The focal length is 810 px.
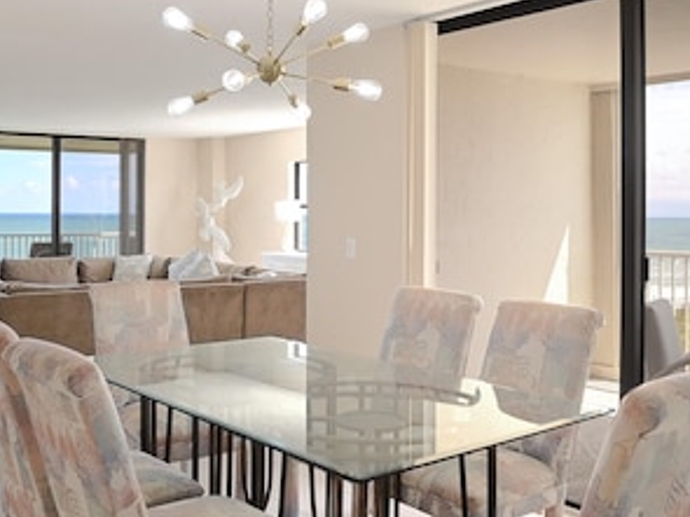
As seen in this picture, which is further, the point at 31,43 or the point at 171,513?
the point at 31,43

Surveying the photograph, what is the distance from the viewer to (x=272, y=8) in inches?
156

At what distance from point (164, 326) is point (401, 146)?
156 centimetres

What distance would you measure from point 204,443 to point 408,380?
97cm

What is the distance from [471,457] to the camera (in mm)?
2778

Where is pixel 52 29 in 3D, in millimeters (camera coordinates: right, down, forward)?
(-1626, -1275, 4365)

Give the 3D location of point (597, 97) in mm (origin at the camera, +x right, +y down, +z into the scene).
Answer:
(1550, -1003, 5057)

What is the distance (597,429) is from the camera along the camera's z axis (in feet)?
15.4

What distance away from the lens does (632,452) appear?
5.08 ft

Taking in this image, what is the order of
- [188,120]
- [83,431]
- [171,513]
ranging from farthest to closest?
[188,120]
[171,513]
[83,431]

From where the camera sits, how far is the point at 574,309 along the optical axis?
294cm

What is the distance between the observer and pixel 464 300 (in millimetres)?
3274

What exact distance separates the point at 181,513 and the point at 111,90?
198 inches

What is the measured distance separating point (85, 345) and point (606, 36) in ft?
12.3

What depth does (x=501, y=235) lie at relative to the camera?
16.7 ft

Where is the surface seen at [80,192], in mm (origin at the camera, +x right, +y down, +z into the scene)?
(-3305, -824, 9944)

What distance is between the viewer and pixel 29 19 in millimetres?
4132

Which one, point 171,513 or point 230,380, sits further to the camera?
point 230,380

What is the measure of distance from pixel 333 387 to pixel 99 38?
2.92 meters

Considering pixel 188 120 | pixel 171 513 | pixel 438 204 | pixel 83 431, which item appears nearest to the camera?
pixel 83 431

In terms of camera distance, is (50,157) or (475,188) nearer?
(475,188)

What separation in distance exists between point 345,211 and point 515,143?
51.1 inches

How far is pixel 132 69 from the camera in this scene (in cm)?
561
